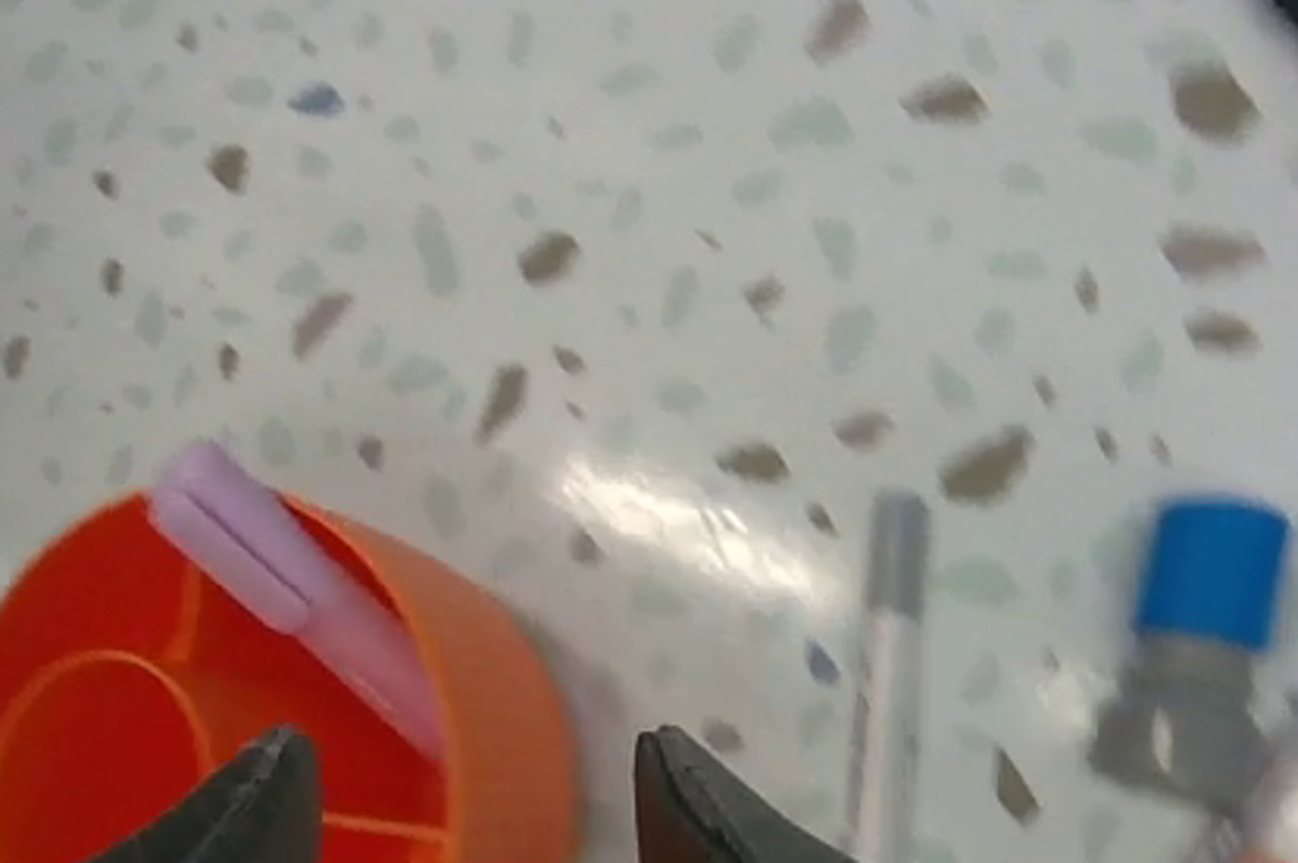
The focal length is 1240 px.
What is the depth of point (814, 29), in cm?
34.2
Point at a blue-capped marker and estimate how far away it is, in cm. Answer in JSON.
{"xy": [1180, 733], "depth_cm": 25.7}
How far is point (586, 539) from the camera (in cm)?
34.9
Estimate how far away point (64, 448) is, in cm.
43.8
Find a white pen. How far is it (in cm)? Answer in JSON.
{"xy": [902, 520], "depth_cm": 31.4}
